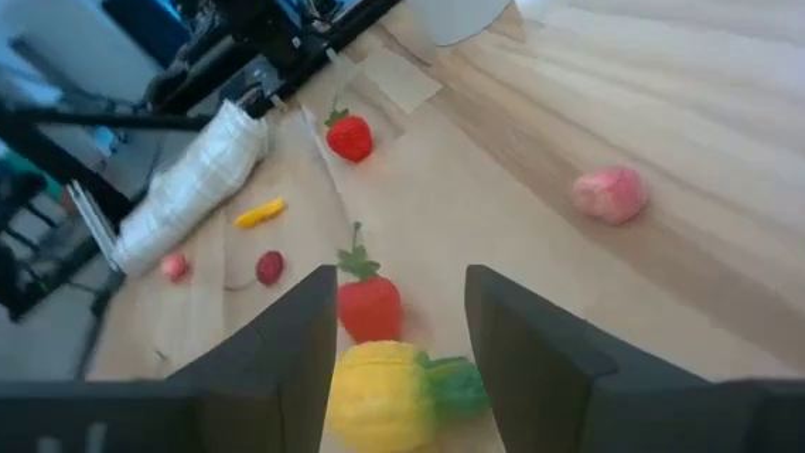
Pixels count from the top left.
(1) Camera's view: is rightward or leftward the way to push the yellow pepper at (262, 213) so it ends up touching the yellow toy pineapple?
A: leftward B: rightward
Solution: B
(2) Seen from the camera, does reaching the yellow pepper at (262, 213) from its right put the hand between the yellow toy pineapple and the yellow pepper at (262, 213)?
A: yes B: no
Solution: A
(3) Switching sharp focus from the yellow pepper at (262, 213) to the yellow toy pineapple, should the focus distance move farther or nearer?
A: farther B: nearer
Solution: B
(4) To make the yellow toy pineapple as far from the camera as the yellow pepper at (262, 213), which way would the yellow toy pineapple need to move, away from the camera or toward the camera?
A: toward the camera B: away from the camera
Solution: B
